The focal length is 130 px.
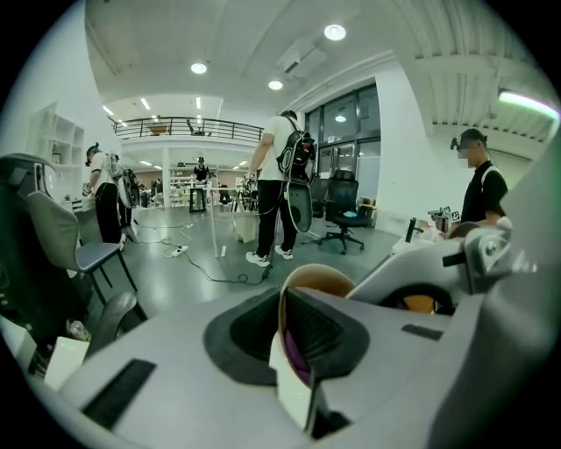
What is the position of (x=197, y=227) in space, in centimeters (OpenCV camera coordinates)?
(-149.0, 10.0, 212.5)

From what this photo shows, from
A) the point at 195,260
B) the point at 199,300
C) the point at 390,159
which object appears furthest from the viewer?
the point at 390,159

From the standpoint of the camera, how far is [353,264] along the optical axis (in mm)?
1332

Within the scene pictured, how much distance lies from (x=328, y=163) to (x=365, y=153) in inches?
52.85

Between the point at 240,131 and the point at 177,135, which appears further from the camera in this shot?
the point at 240,131

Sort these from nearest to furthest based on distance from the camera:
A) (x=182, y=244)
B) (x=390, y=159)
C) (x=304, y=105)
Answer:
1. (x=182, y=244)
2. (x=390, y=159)
3. (x=304, y=105)

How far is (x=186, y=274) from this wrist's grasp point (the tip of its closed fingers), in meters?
1.266

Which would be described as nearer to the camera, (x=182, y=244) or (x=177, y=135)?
(x=182, y=244)

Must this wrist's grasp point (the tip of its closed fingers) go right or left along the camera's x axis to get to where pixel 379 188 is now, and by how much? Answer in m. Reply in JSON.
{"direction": "right", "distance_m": 2.475}

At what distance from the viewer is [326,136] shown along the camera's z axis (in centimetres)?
429.7

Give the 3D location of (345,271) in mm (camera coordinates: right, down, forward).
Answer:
(657, 502, 1210)

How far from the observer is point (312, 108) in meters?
4.275

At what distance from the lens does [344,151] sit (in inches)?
150.97

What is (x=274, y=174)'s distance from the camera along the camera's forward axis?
1073 millimetres

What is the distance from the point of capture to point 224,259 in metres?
1.296

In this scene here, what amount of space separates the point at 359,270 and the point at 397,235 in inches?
91.32

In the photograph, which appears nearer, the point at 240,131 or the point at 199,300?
the point at 199,300

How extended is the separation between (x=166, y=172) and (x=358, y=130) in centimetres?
638.0

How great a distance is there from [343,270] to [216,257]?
1.326 meters

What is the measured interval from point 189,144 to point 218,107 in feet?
7.355

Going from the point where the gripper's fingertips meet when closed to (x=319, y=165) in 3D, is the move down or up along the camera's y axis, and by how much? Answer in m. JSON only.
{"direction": "up", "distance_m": 2.228}

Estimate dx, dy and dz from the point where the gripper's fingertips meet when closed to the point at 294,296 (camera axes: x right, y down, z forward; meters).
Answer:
(0.002, 0.003, -0.020)

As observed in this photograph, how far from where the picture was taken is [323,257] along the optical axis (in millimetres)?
1475

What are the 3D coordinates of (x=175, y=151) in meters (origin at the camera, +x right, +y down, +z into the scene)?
(-3.681, -2.481, 3.545)

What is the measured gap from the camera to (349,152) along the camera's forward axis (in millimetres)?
3689

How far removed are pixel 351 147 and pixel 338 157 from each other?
55.8cm

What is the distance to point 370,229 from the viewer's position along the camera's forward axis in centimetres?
277.9
